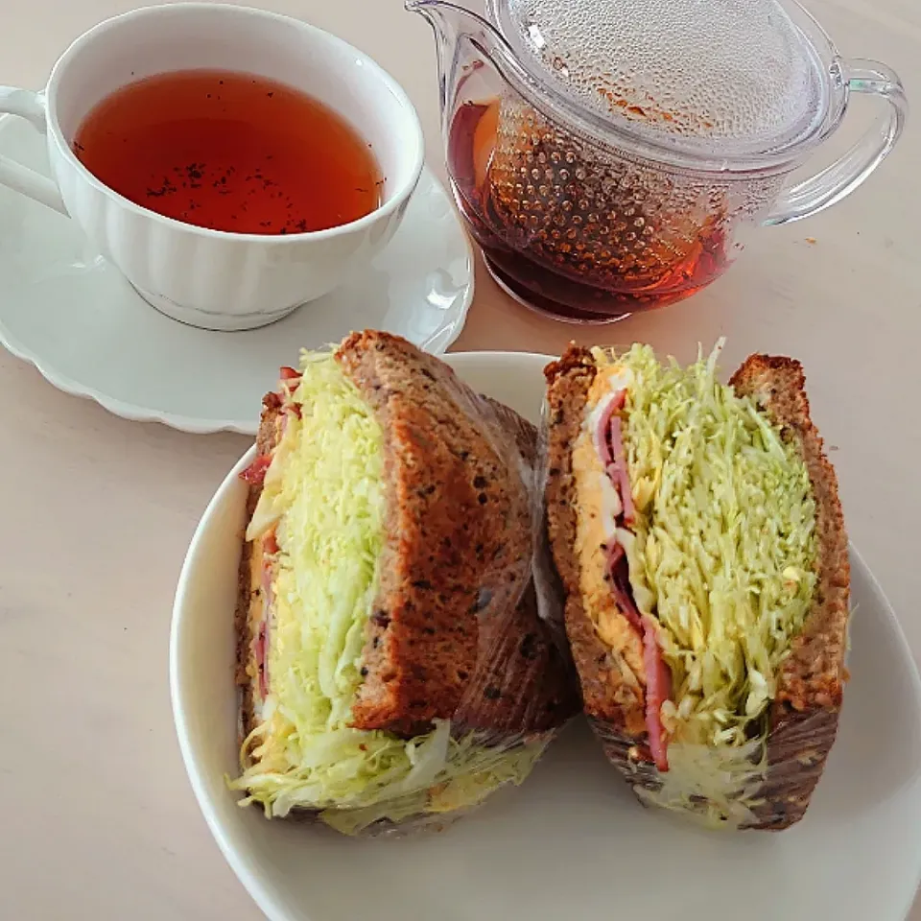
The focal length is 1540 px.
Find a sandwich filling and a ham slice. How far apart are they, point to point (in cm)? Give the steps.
Sandwich filling: pixel (692, 566), depth ≈ 36.8 cm
Ham slice: pixel (622, 580), depth ≈ 37.2 cm
Gap across the image ≈ 1.7 cm
Depth gap = 37.2 - 36.8 = 0.4 cm
Total distance = √(gap across the image² + depth gap²) = √(1.7² + 0.4²) = 1.7 cm
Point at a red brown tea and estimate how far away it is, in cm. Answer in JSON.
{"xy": [229, 153], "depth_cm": 44.4}
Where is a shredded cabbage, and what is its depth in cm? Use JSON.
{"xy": [334, 636], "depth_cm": 35.1}
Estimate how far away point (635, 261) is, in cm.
43.9
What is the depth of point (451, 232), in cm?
47.3
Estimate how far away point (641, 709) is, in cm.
36.2
